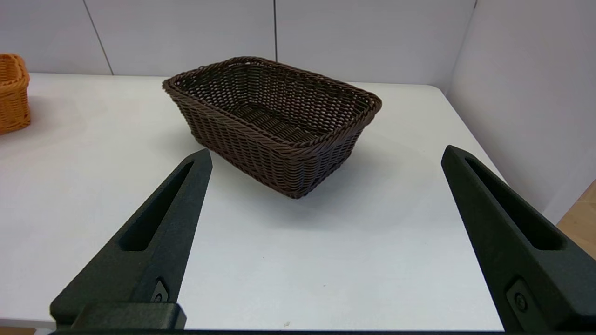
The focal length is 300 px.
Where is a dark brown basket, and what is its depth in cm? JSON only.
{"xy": [280, 117], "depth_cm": 53.7}
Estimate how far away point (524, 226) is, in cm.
8.5
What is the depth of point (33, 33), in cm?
68.5
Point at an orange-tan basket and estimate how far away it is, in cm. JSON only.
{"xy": [15, 119], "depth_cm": 51.8}
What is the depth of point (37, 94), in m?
0.650
